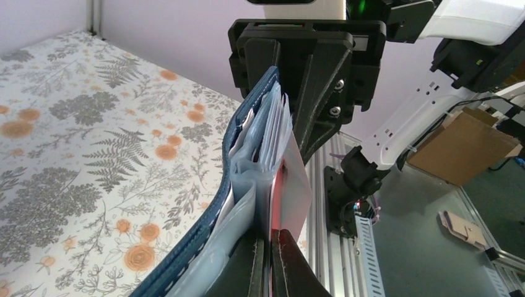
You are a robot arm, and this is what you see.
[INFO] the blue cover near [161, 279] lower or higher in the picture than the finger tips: lower
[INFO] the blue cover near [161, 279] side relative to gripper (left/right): left
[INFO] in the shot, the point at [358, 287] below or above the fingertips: below
